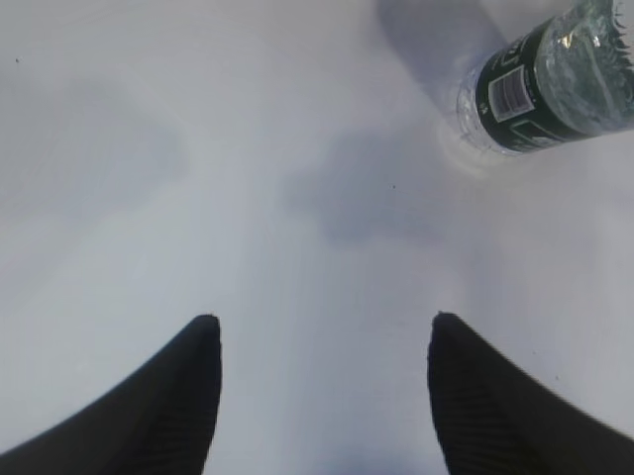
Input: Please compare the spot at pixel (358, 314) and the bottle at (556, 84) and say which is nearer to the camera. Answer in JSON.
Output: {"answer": "bottle at (556, 84)"}
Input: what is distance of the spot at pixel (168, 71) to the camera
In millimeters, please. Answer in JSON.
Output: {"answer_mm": 254}
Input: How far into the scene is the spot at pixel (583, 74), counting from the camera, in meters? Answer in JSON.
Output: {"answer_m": 0.187}
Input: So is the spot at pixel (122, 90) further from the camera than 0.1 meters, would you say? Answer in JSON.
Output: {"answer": true}
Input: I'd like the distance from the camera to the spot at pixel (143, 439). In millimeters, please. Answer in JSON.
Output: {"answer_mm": 71}
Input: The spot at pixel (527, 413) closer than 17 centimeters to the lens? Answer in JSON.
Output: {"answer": true}
